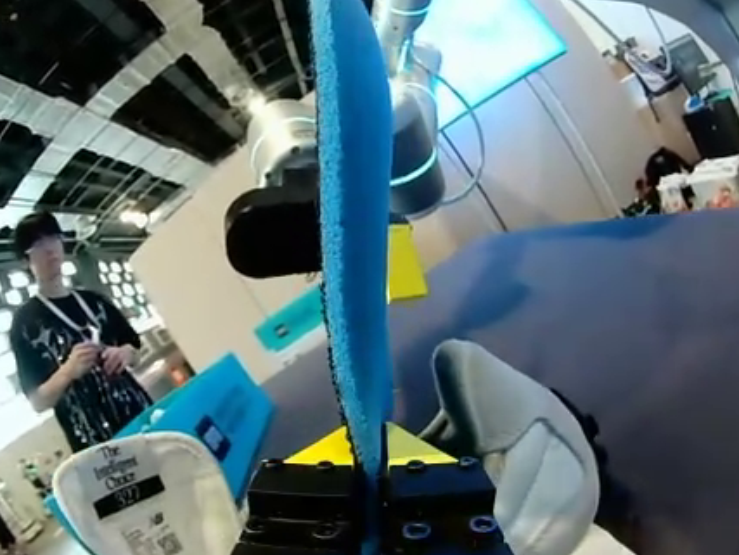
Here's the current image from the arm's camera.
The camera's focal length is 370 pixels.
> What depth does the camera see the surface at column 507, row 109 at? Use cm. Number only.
217.4
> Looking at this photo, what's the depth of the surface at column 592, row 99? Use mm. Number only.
2116
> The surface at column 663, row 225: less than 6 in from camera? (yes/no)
No.
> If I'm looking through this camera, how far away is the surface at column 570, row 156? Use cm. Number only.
219.3
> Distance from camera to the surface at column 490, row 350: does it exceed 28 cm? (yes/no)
Yes.
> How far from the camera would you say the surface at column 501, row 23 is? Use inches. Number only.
53.1
